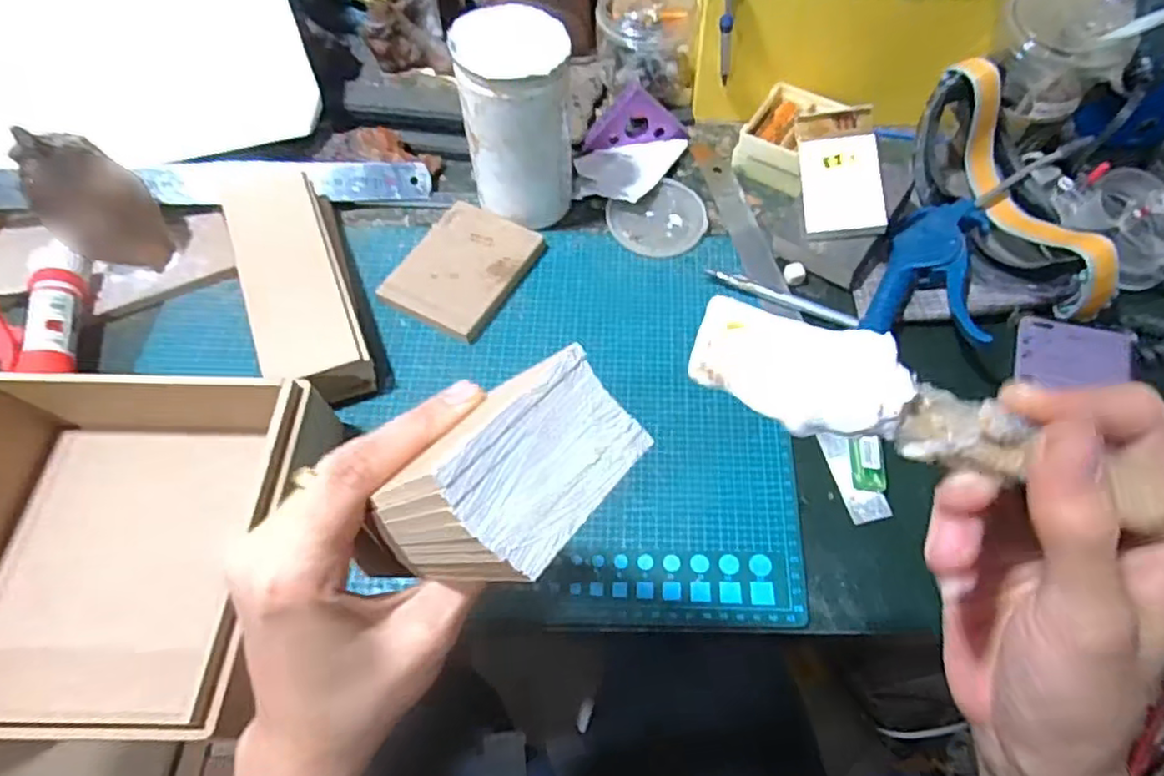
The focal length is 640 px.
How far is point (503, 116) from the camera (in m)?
0.421
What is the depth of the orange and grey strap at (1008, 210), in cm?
46.4
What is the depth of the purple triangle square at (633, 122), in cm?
55.4
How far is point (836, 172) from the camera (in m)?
0.473
